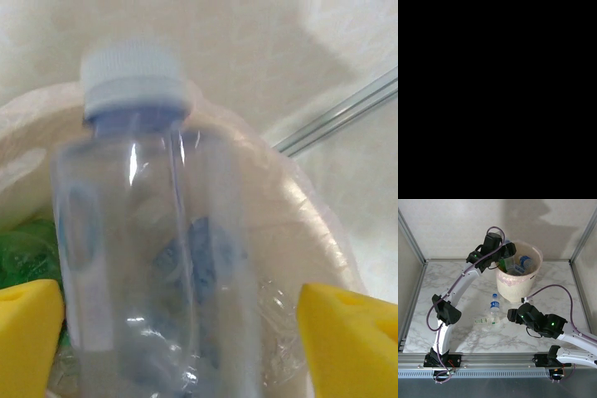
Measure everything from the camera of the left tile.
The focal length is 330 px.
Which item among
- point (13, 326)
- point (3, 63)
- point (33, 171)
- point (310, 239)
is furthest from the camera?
point (3, 63)

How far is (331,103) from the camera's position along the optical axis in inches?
23.69

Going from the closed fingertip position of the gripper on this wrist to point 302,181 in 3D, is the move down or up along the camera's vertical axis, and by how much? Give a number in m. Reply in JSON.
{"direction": "up", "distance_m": 0.042}

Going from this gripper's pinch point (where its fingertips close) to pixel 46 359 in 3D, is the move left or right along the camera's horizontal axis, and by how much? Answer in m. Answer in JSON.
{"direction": "left", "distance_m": 0.035}

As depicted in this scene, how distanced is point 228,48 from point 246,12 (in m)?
0.051

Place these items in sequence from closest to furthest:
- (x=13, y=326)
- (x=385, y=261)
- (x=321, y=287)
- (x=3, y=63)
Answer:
(x=13, y=326) < (x=321, y=287) < (x=3, y=63) < (x=385, y=261)

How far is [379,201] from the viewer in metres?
0.585

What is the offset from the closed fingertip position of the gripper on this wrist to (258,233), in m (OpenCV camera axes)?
(0.054, -0.001, 0.175)

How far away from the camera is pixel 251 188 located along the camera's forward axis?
0.249 m

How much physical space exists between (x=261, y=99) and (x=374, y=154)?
0.234m

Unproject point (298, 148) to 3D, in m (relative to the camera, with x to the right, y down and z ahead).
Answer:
(0.207, -0.105, 0.696)

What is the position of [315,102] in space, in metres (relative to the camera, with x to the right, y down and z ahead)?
(0.204, -0.170, 0.583)

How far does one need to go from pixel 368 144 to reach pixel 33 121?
0.605 m

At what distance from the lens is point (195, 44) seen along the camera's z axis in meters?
0.380

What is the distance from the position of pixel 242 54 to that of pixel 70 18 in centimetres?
21.3

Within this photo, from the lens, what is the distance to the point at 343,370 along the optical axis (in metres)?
0.072

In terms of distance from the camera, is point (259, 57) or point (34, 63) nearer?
point (34, 63)

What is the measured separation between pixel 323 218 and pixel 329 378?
0.177 metres

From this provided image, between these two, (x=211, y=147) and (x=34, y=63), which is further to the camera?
(x=34, y=63)

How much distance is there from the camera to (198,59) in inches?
15.93

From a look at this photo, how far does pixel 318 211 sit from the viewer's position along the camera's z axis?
0.242m

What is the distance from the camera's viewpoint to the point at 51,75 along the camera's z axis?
369 mm

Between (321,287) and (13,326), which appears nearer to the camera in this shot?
(13,326)

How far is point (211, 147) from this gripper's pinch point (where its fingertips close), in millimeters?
120

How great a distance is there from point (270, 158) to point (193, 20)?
0.209 m

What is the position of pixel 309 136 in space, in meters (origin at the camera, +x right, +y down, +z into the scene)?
(0.222, -0.126, 0.668)

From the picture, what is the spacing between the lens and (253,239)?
0.273 meters
